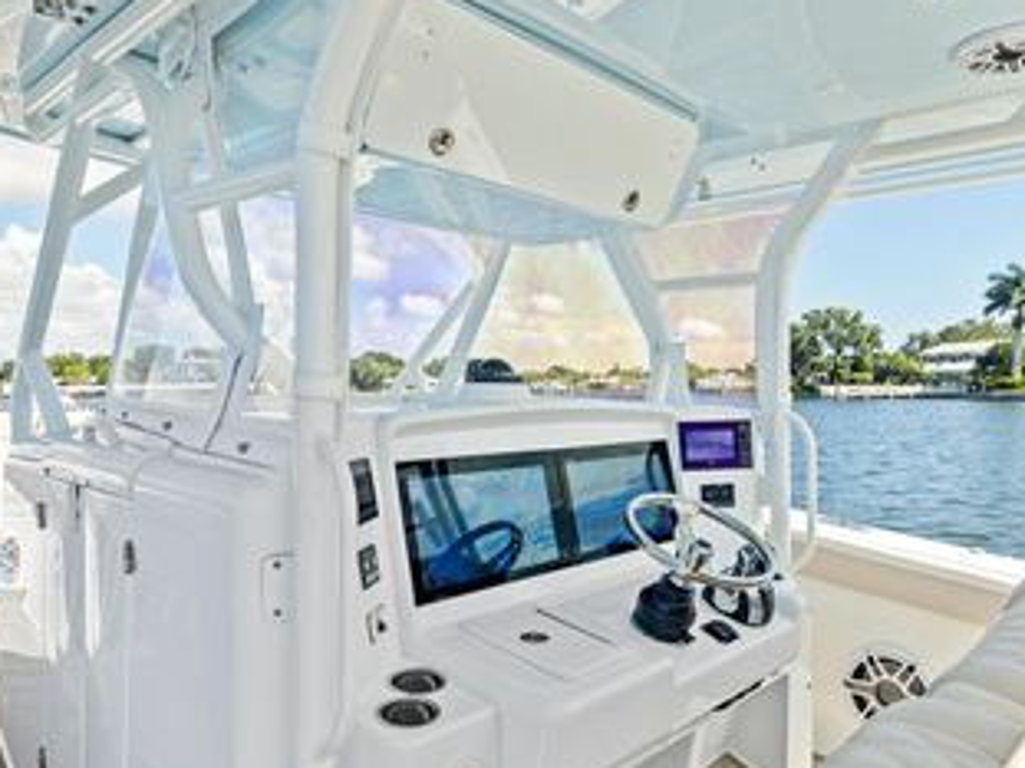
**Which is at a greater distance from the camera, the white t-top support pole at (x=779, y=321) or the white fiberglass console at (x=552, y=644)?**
white t-top support pole

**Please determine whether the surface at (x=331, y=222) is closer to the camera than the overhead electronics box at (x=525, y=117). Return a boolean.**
True

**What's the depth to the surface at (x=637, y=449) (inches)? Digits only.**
85.7

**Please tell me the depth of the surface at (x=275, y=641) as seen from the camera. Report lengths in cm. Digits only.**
137.0

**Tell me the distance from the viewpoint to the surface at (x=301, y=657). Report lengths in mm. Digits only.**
1354

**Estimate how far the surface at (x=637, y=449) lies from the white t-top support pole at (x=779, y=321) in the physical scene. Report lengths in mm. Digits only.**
641

